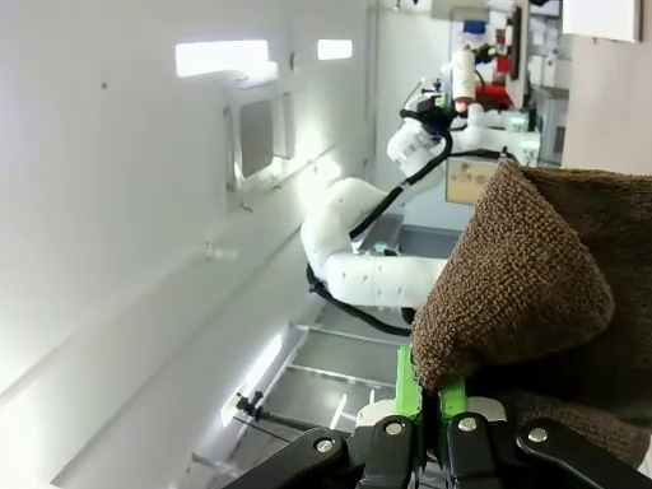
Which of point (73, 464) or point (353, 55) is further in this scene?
point (353, 55)

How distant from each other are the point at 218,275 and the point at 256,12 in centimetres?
186.7

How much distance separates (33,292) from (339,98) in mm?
3809

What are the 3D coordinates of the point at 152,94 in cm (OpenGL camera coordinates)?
(-89.4, 76.2, -218.8)

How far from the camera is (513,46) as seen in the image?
6.582 feet

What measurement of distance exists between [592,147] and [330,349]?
3827 millimetres

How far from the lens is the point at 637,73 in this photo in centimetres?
46.4

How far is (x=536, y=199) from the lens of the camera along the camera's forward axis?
0.355 ft

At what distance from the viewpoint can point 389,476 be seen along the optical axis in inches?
3.41

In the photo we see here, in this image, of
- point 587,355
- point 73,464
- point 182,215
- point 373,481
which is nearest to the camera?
point 373,481

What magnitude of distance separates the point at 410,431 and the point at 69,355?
2.15 meters

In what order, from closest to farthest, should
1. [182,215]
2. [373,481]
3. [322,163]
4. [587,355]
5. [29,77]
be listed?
[373,481] < [587,355] < [29,77] < [182,215] < [322,163]

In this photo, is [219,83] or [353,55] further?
[353,55]

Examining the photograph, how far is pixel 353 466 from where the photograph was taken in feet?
0.32

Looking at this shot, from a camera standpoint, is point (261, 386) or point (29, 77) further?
point (261, 386)

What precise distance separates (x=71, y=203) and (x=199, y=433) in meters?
1.91

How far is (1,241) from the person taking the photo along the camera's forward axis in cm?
146.4

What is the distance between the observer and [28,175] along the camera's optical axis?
155.4 centimetres

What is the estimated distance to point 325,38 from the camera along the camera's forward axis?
13.877 feet

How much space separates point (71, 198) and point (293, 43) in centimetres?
248.9

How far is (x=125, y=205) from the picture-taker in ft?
6.98

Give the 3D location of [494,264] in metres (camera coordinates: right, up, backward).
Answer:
(0.042, -0.005, -0.111)

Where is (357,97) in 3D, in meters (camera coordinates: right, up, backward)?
(0.369, 1.760, -5.366)
